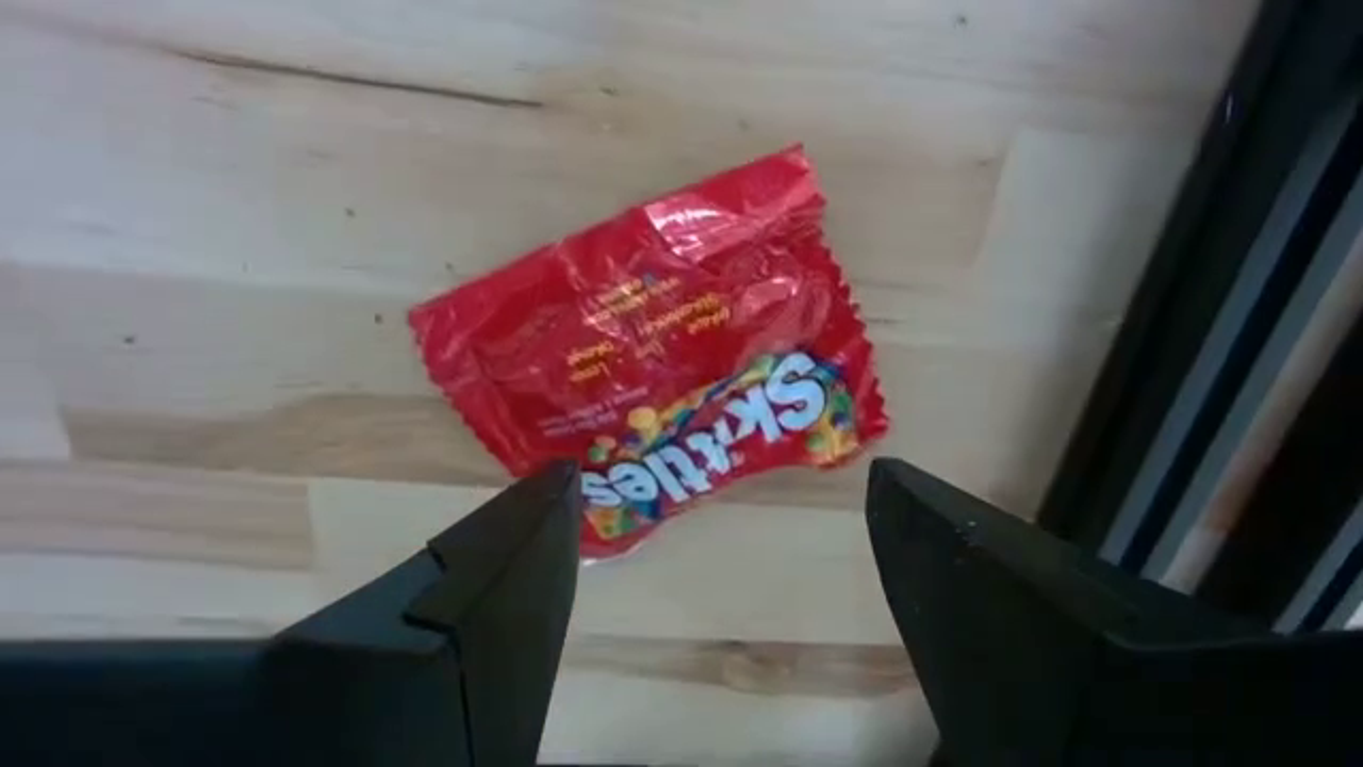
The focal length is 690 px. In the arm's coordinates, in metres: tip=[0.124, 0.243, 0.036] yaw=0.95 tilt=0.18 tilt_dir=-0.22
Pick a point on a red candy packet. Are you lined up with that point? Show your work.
Red candy packet: pixel (654, 352)
Going straight down, the gripper lands at: (721, 406)
Gap right in the picture ~ -0.012 m
Gap up in the picture ~ 0.010 m
Picture right, in the arm's axes = (cos(yaw), sin(yaw)) = (cos(0.95), sin(0.95)) = (0.582, 0.813)
Picture up, in the arm's axes = (-sin(yaw), cos(yaw)) = (-0.813, 0.582)
Move = gap right * picture right + gap up * picture up = -0.012 * (0.582, 0.813) + 0.010 * (-0.813, 0.582) = (-0.015, -0.004) m
Target = tip + move = (0.124, 0.243) + (-0.015, -0.004) = (0.109, 0.239) m
Length of the move = sqrt((-0.015)**2 + (-0.004)**2) = 0.016 m
Lined up (within 0.02 m)? 0.016 < 0.02, so yes
